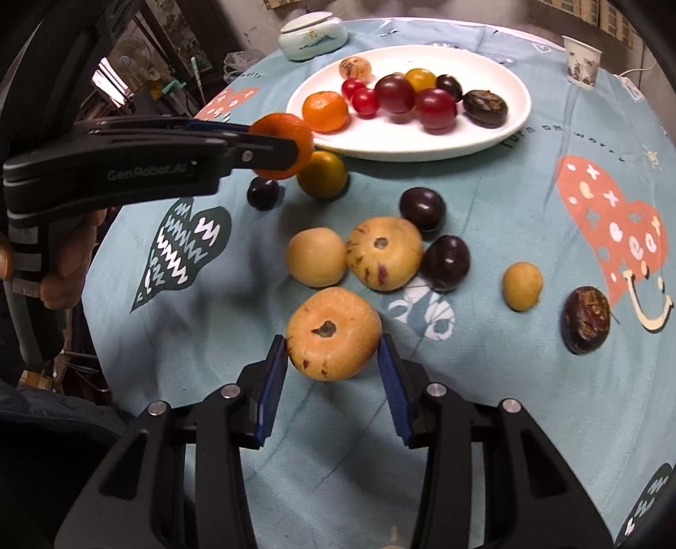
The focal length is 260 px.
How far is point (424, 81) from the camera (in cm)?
18.8
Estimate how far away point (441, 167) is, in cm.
18.0
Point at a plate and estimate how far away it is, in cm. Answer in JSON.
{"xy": [379, 138], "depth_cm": 20.7}
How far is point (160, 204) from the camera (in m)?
0.294
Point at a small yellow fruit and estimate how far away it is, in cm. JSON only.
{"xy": [522, 281], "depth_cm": 11.7}
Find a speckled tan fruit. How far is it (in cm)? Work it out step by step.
Location: (334, 332)
Opposite edges: (302, 373), (361, 298)
Span in pixels = √((361 − 302)² + (373 − 298)²) = 95 px
True span ≈ 4.4 cm
Depth = focal length × true span / span in pixels = 260 × 4.4 / 95 = 12.0 cm
